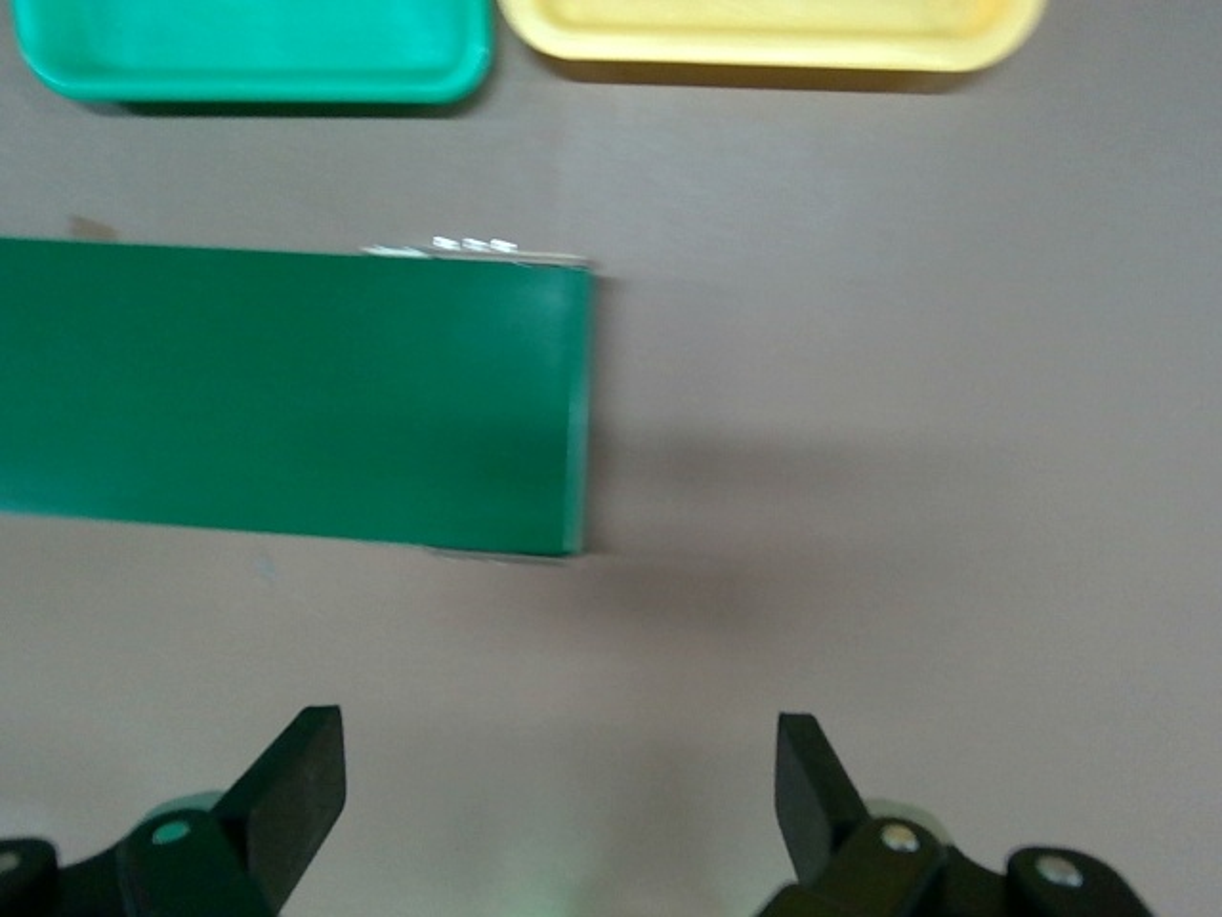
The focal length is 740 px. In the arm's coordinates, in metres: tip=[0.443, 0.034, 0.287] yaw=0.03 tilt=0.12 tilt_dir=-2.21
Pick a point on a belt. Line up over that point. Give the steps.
Belt: at (287, 394)
Spot straight below the gripper: (628, 459)
Error right in the picture ≈ -0.171 m
Error up in the picture ≈ 0.050 m
Picture right, in the arm's axes = (cos(yaw), sin(yaw)) = (cos(0.03), sin(0.03)) = (1.000, 0.030)
Picture up, in the arm's axes = (-sin(yaw), cos(yaw)) = (-0.030, 1.000)
Move = error right × picture right + error up × picture up = -0.171 × (1.000, 0.030) + 0.050 × (-0.030, 1.000) = (-0.173, 0.045) m
New position = tip + move = (0.443, 0.034) + (-0.173, 0.045) = (0.270, 0.079) m
Distance to move = √((-0.173)² + 0.045²) = 0.179 m
Already lined up (within 0.02 m)? 0.179 ≥ 0.02, so no
